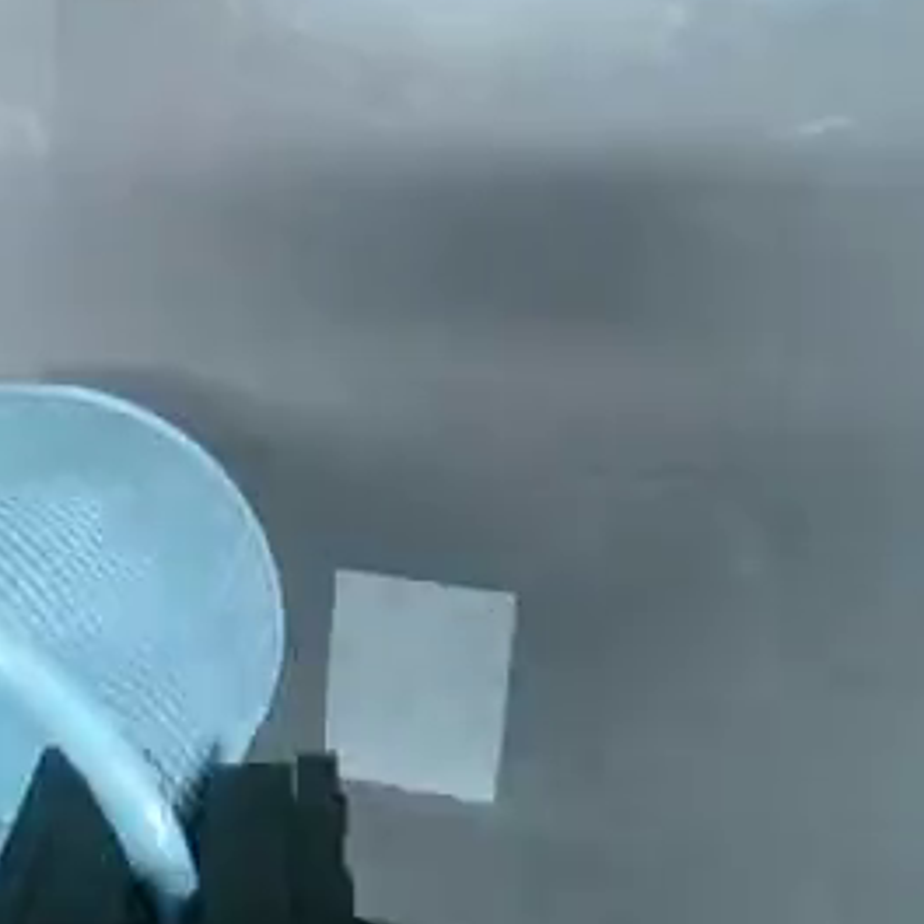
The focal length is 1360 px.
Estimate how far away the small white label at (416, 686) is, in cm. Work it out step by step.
Real size ≈ 3.5 cm
Opposite edges: (330, 676), (504, 698)
Size in the image = sqrt((504 - 330)^2 + (698 - 676)^2) = 175 px
Depth = focal length * real size / size in the image = 1360 * 3.5 / 175 = 27.2 cm
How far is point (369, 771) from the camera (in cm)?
27.7
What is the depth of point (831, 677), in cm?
25.3
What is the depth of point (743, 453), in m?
0.25
